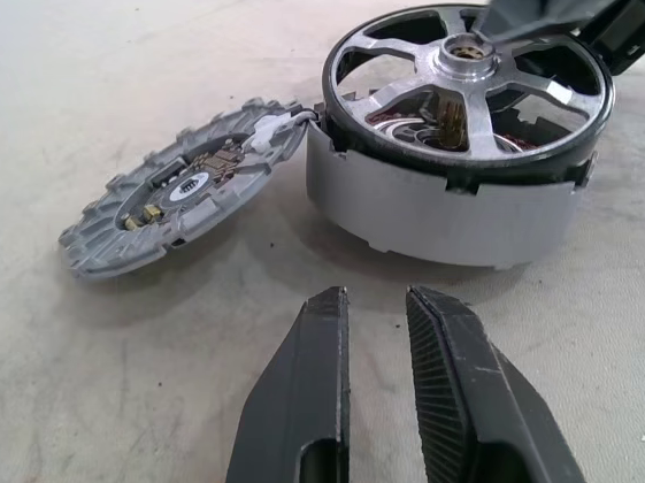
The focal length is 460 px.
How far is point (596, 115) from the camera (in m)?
0.116
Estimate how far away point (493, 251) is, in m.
0.121
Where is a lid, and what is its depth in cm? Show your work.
Location: (154, 208)
Endpoints: (69, 265), (302, 109)
Size in pixels = √((302 − 69)² + (265 − 109)²) = 280 px
Real size ≈ 8.4 cm
Depth = focal length × real size / size in pixels = 460 × 8.4 / 280 = 13.8 cm
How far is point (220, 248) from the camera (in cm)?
15.4
